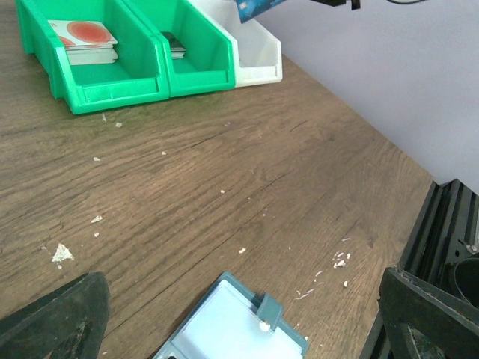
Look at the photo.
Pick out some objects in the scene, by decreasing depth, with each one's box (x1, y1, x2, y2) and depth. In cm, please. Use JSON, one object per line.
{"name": "white plastic bin", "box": [189, 0, 282, 87], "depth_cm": 55.8}
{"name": "stack of cards", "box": [162, 31, 186, 59], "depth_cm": 49.4}
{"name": "green plastic bin", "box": [123, 0, 235, 96], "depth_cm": 48.3}
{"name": "green plastic bin", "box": [16, 0, 170, 114], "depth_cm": 40.1}
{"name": "stack of cards", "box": [49, 20, 118, 65], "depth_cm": 38.2}
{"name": "white paper scrap", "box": [52, 244, 74, 263], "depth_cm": 24.5}

